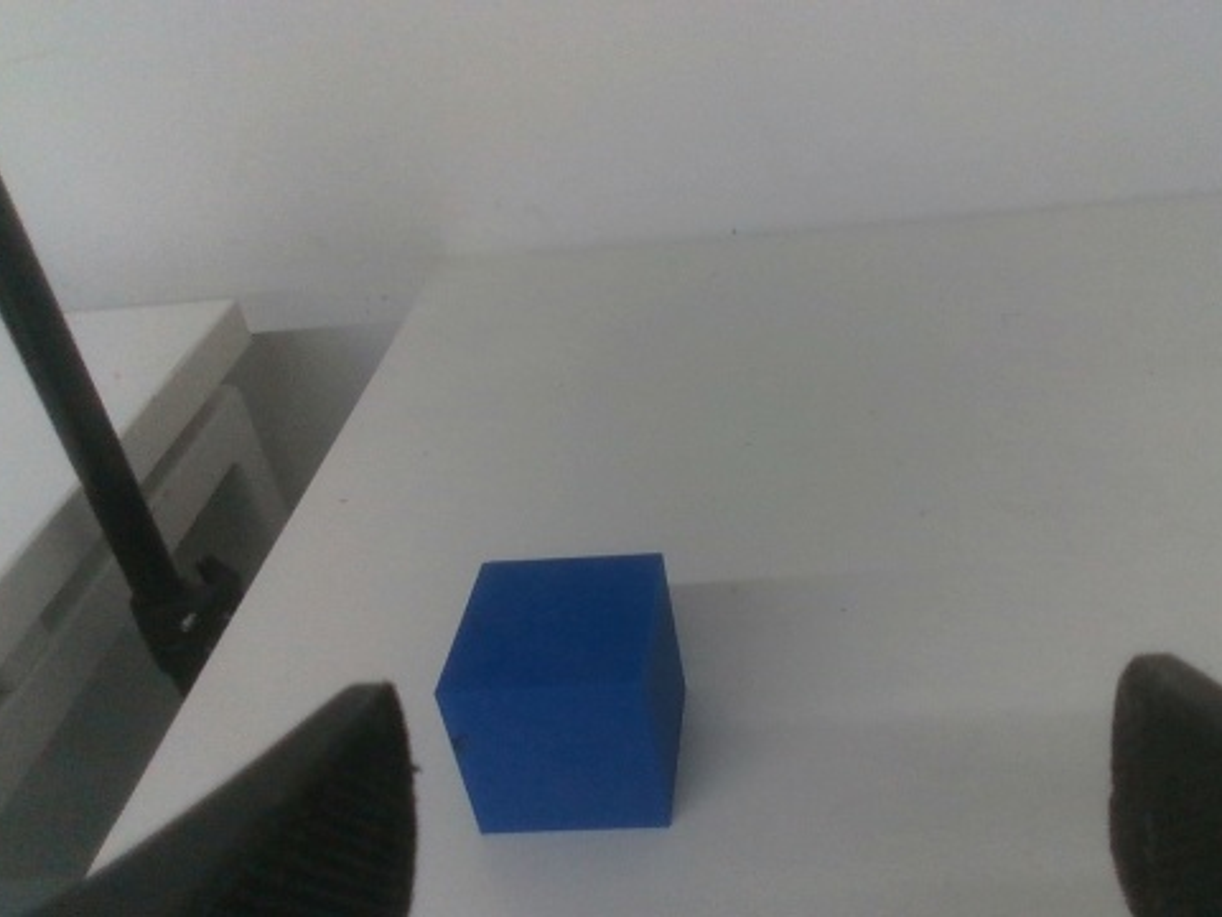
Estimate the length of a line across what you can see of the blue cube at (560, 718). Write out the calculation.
Physical size ≈ 6.4 cm
Edges: (555, 561), (565, 828)
Apparent size = √((565 - 555)² + (828 - 561)²) = 267 px
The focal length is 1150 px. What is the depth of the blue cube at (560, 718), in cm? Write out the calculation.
Distance = focal length · physical size / apparent size = 1150 · 6.4 / 267 = 27.6 cm
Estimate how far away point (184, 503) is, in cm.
52.9
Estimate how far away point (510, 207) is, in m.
0.60
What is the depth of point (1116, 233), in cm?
56.2
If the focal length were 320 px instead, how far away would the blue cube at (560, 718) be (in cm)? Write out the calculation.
Distance = focal length · physical size / apparent size = 320 · 6.4 / 267 = 7.7 cm
